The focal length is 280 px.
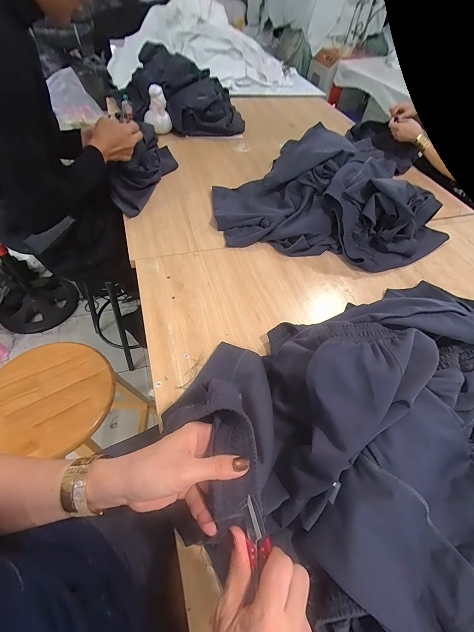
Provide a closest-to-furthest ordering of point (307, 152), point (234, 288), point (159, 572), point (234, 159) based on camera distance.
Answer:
1. point (159, 572)
2. point (234, 288)
3. point (307, 152)
4. point (234, 159)

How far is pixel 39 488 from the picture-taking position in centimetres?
24.6

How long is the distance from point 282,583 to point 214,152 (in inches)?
46.55

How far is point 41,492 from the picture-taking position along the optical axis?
245mm

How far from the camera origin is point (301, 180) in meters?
0.78

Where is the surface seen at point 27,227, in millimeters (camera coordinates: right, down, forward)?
(-480, -202, 635)

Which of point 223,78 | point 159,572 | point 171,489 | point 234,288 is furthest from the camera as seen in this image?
point 223,78

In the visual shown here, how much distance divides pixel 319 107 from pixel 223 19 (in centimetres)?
78.6

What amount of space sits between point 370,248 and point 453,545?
0.66 meters

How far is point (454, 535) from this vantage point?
12.75 inches

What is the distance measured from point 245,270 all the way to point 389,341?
0.40 metres

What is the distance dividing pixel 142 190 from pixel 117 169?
0.09 m

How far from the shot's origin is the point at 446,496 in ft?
1.12

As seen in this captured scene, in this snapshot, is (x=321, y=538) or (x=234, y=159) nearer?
(x=321, y=538)

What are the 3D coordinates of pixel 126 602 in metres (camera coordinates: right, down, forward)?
(-0.124, 0.321, 0.310)

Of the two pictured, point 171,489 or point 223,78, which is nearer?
point 171,489

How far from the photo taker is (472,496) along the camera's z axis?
13.17 inches

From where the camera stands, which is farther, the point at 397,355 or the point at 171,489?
the point at 397,355

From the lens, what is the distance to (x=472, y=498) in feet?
1.09

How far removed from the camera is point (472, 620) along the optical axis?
28.7 cm

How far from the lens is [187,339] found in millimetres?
575

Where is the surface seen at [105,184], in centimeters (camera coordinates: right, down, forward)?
(-38.2, -38.4, 80.7)

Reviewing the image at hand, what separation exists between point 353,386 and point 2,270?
5.804ft
